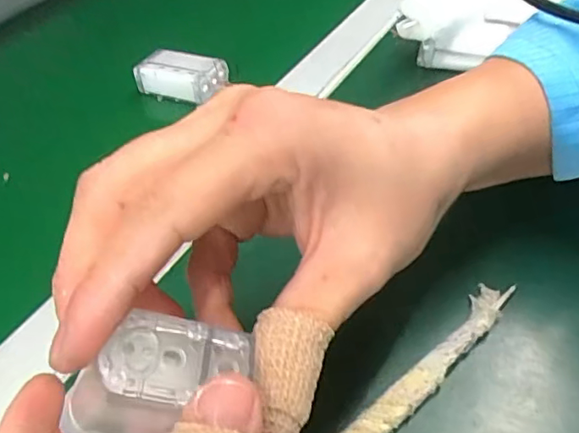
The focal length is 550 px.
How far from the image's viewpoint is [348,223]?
150 mm

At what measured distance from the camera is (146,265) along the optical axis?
12.3 centimetres

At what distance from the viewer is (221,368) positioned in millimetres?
137

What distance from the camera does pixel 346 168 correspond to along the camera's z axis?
14.5cm

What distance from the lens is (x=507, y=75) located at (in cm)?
21.9

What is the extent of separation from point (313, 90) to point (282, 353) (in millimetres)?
280

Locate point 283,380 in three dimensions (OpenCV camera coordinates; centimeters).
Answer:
(-0.2, 4.0, 13.4)

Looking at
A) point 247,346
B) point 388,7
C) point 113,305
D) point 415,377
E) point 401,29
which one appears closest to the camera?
point 113,305

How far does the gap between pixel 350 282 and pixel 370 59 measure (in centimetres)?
28.5

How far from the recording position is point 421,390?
21.4 centimetres

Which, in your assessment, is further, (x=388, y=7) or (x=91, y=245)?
(x=388, y=7)

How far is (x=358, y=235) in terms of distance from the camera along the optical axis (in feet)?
0.493

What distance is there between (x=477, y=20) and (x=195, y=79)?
204mm

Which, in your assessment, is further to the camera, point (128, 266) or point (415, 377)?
point (415, 377)

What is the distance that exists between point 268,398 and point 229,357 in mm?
15

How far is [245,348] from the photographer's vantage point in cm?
14.0

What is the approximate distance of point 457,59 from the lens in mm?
378

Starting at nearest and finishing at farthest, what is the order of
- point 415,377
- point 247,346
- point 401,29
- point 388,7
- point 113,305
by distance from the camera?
point 113,305, point 247,346, point 415,377, point 401,29, point 388,7

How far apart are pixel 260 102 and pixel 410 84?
0.274 m

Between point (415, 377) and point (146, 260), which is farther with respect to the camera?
point (415, 377)

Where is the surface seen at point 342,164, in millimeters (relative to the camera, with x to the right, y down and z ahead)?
(14, -14, 144)

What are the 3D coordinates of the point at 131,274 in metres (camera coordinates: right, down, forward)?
(-0.035, 0.013, 0.122)

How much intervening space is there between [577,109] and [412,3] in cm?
18.0
